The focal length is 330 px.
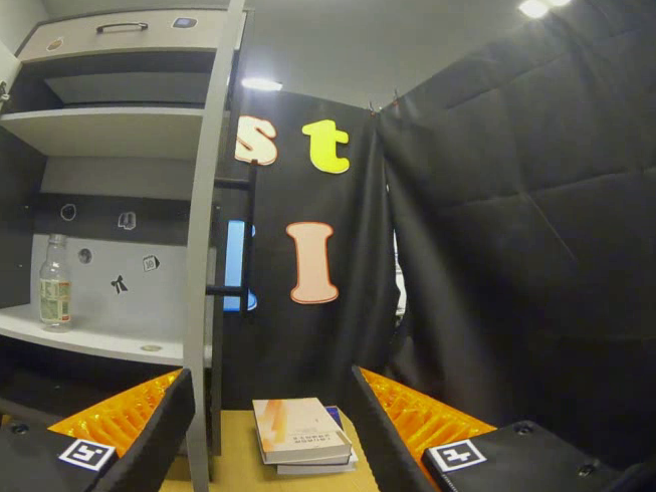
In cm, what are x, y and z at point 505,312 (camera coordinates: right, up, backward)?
(44.5, -18.4, -68.6)

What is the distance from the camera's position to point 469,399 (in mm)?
709

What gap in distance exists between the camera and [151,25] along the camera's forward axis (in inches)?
17.72

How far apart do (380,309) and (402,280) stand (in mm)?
144

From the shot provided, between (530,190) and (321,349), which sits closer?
(530,190)

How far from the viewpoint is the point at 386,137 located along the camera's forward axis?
3.858ft

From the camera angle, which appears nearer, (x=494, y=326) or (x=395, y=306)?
(x=494, y=326)

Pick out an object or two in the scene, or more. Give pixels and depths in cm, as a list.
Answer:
- bottle [55, 285]: 38.1 cm

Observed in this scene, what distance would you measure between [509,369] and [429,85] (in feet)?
3.43

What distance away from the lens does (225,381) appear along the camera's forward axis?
2.637 feet

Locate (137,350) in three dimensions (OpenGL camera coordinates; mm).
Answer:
(-290, -192, -409)

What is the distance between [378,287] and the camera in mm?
1063

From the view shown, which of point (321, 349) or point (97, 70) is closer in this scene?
point (97, 70)

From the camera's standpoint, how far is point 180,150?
62.8cm

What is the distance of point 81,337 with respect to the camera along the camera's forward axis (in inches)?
15.81

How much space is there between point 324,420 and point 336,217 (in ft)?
2.31

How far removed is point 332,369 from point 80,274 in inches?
31.01

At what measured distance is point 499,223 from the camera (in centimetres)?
72.4
